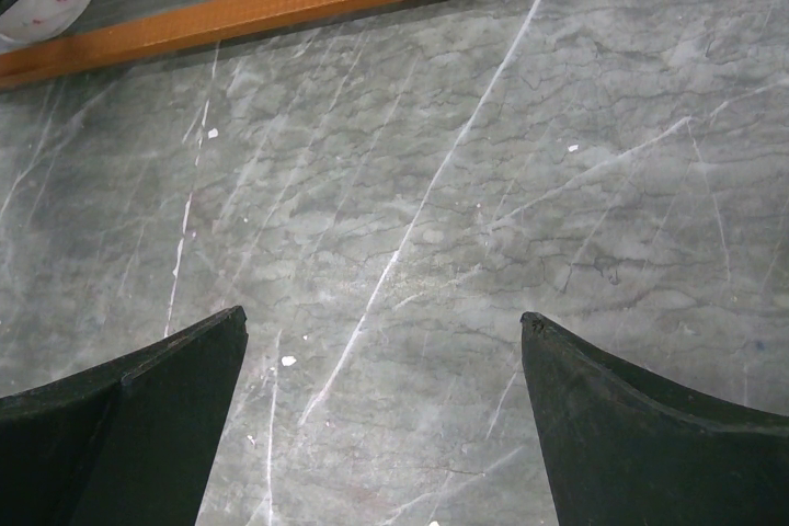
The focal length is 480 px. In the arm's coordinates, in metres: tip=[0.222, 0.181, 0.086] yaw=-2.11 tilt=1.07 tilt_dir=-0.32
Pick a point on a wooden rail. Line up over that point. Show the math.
Wooden rail: pixel (190, 22)
Going straight down, the gripper lands at: (447, 325)
Gap right in the picture ≈ -0.138 m
Gap up in the picture ≈ 0.169 m
Picture right, in the arm's axes = (cos(yaw), sin(yaw)) = (cos(-2.11), sin(-2.11)) = (-0.513, -0.858)
Picture up, in the arm's axes = (-sin(yaw), cos(yaw)) = (0.858, -0.513)
Move = gap right * picture right + gap up * picture up = -0.138 * (-0.513, -0.858) + 0.169 * (0.858, -0.513) = (0.216, 0.032) m
Target = tip + move = (0.222, 0.181) + (0.216, 0.032) = (0.438, 0.213) m
Length of the move = sqrt(0.216^2 + 0.032^2) = 0.218 m
Lined up before the move (within 0.02 m)? 0.218 >= 0.02, so no
